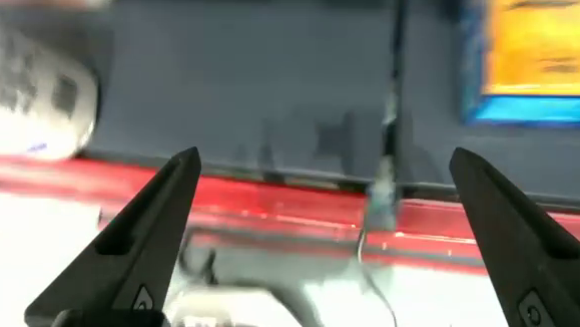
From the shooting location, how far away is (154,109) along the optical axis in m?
0.255

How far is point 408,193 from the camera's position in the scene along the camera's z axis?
0.695 ft

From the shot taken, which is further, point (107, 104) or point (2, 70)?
point (107, 104)

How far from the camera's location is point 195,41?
0.264 meters

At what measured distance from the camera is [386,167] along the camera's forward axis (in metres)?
0.216

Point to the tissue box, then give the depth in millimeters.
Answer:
(545, 50), 166 millimeters

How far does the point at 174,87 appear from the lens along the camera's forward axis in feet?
0.844

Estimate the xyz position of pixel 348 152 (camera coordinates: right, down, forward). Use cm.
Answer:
(4.0, -0.7, 22.3)

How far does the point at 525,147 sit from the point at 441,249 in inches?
3.39

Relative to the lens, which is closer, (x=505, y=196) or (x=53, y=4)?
(x=505, y=196)

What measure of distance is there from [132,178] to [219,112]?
3.21 inches

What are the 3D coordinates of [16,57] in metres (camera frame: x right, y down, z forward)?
(-0.155, -0.060, 0.191)

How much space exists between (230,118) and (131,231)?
0.165 m

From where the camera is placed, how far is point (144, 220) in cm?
8.9

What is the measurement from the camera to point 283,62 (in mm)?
248

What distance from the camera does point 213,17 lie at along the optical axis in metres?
0.267

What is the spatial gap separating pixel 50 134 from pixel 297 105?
0.553ft

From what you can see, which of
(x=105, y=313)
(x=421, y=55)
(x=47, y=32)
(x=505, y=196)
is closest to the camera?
(x=105, y=313)
